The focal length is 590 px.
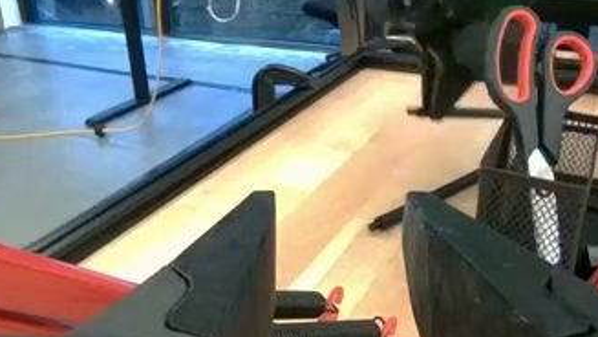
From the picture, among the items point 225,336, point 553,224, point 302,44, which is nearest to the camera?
point 225,336

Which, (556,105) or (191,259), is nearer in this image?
(191,259)

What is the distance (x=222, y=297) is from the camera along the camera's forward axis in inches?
2.65

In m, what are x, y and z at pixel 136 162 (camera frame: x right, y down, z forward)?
(-0.691, -0.029, 2.481)

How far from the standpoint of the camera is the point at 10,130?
273.9 cm

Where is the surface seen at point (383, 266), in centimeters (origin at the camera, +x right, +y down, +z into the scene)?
(5.5, 6.4, 40.2)

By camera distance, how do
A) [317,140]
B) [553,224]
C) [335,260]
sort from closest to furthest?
[553,224] → [335,260] → [317,140]

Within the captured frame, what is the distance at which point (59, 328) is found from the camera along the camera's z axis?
5.04 inches

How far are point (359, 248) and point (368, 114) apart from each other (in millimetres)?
273

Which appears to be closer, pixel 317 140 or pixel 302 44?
pixel 317 140

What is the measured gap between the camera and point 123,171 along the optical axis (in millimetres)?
2392

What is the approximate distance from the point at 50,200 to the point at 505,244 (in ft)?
7.662

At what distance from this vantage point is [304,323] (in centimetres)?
19.1

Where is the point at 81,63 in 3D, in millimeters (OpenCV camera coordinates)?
(-1390, -671, 3671)

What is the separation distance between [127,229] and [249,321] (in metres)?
0.384

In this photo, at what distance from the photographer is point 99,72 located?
352.3 centimetres

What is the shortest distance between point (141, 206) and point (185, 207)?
0.034m

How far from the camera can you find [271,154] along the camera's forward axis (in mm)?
568

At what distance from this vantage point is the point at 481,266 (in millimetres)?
76

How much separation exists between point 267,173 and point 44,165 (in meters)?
2.202

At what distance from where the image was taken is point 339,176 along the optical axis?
1.728 feet

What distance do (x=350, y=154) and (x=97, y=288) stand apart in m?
0.449

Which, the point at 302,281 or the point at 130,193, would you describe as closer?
the point at 302,281
